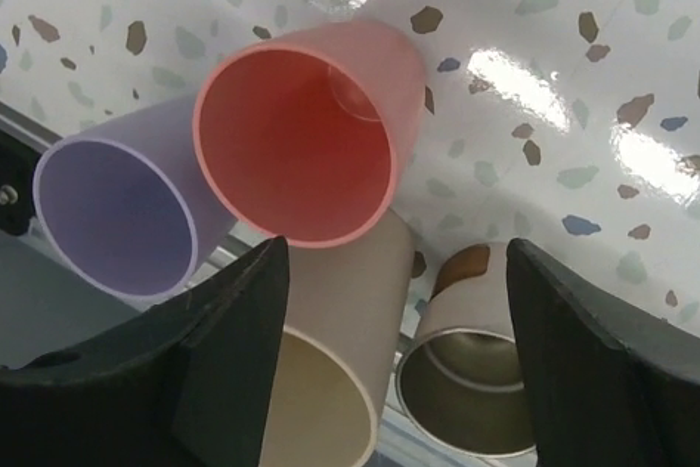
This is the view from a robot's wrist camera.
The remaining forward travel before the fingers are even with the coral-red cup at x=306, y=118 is 118 millimetres.
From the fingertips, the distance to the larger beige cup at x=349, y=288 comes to 103 millimetres.
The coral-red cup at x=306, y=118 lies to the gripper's left.
